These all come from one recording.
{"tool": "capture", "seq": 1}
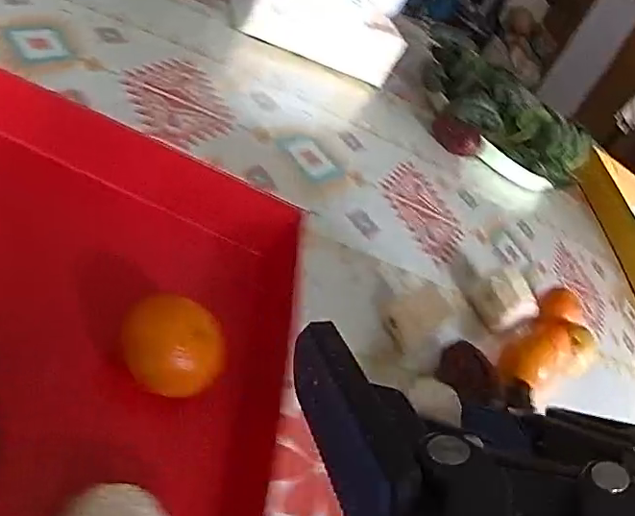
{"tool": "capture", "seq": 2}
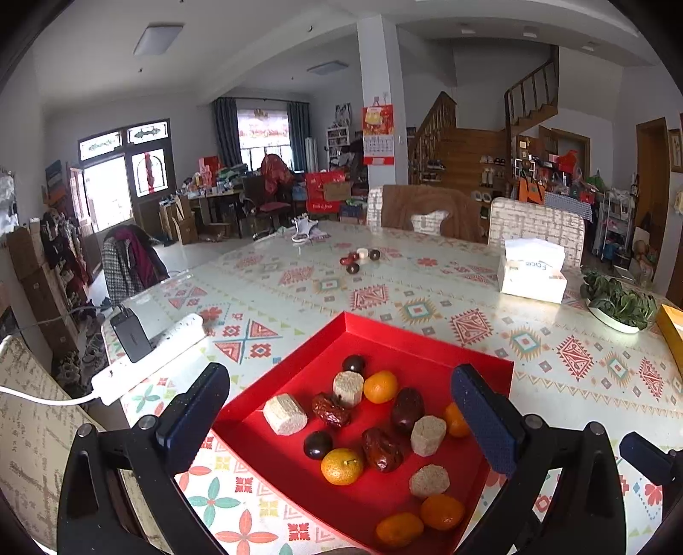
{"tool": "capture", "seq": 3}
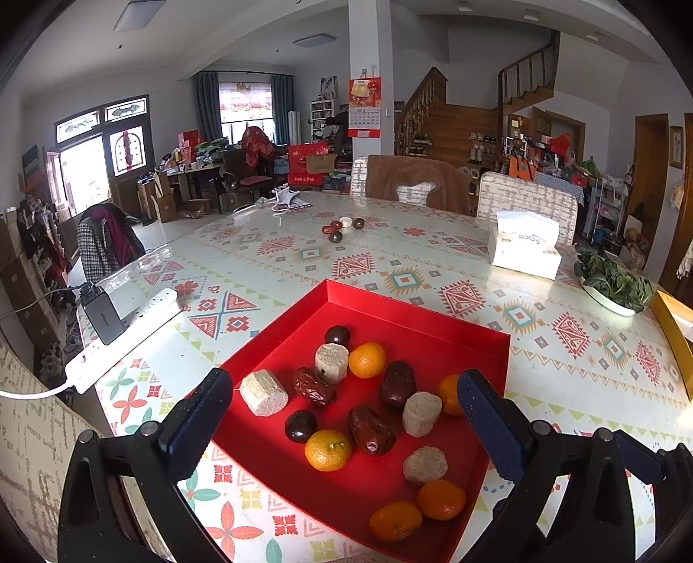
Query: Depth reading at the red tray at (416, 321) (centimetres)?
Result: 29.8 centimeters
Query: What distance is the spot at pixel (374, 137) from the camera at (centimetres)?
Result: 233.5 centimeters
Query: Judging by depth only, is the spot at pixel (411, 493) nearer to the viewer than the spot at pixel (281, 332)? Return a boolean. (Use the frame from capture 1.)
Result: true
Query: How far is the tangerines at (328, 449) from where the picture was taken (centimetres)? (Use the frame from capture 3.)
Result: 16.3 centimeters
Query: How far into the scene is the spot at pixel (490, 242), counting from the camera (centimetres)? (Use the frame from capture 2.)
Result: 86.3 centimeters
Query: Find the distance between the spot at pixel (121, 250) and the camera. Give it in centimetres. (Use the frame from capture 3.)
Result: 83.3 centimeters
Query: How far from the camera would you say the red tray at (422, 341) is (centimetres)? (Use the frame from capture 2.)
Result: 30.5 centimeters
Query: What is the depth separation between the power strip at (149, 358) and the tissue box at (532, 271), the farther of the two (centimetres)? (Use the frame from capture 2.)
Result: 9.8 centimeters
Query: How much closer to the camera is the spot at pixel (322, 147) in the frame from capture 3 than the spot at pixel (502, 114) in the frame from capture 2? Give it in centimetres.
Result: 91.7 centimeters
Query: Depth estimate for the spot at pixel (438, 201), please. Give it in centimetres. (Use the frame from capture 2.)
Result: 92.1 centimeters
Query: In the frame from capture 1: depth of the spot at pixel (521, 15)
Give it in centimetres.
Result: 353.6 centimeters
